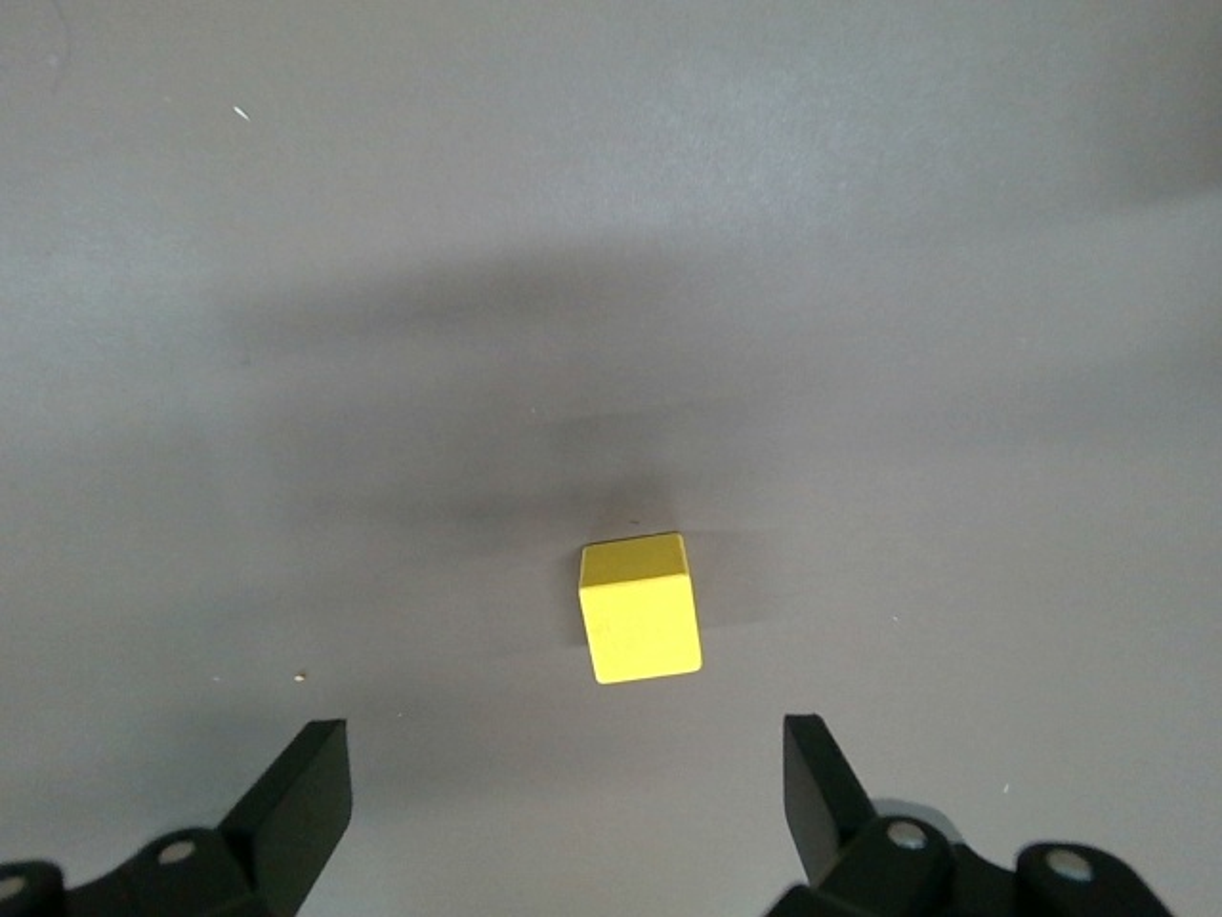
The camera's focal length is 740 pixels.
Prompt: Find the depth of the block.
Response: 32.7 cm

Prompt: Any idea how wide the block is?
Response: 5.1 cm

